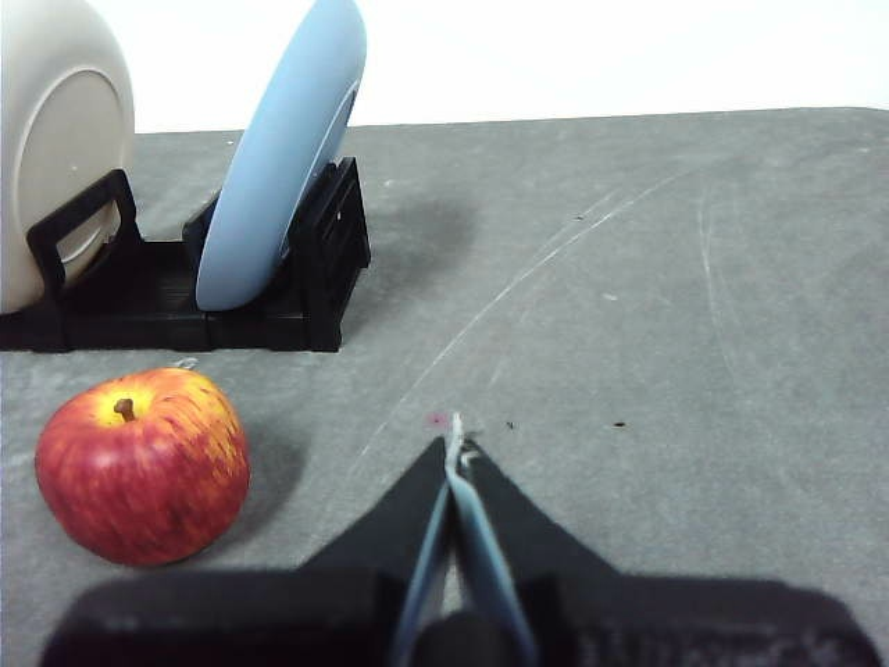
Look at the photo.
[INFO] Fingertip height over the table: 11.7 centimetres
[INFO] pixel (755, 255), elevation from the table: 0.0 centimetres
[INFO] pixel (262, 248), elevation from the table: 7.6 centimetres
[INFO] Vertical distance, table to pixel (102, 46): 15.6 centimetres
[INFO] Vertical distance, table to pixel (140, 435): 6.4 centimetres
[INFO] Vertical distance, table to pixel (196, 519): 2.8 centimetres
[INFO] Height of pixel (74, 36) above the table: 16.6 centimetres
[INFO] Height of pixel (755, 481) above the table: 0.0 centimetres
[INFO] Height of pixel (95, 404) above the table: 6.1 centimetres
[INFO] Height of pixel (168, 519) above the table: 3.5 centimetres
